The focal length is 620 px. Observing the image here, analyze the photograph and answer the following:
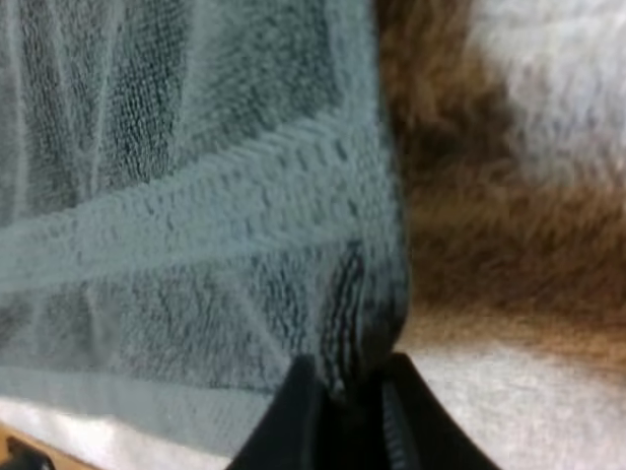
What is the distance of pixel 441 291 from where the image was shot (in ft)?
0.486

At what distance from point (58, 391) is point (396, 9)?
0.982ft

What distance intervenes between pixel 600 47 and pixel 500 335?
0.066m

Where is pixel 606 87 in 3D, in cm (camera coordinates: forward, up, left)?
(10.8, 2.6, -5.1)

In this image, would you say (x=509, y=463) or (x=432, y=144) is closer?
(x=432, y=144)

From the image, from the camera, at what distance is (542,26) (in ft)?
0.367

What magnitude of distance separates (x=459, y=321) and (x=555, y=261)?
31 millimetres

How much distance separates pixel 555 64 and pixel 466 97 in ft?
0.061

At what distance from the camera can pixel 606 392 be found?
0.131 metres

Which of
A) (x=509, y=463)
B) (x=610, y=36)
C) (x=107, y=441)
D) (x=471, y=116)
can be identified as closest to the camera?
(x=610, y=36)

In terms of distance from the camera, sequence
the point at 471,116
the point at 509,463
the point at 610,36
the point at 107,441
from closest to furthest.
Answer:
the point at 610,36 < the point at 471,116 < the point at 509,463 < the point at 107,441

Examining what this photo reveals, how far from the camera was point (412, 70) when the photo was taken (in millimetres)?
131

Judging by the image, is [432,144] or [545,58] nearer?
[545,58]

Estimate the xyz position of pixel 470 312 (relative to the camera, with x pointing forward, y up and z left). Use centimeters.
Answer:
(14.5, -1.8, -3.7)

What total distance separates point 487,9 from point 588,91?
2.5 cm

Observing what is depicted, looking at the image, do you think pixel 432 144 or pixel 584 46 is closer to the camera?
pixel 584 46

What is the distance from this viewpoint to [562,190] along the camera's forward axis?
11.9 cm

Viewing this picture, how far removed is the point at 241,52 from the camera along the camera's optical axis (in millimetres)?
152

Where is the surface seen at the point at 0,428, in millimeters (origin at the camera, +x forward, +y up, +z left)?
(471, -146, 236)

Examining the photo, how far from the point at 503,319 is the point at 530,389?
0.063 feet

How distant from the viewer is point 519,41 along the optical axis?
11.5cm

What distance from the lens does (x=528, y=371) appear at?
14.2 centimetres

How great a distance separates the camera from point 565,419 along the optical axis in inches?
5.56
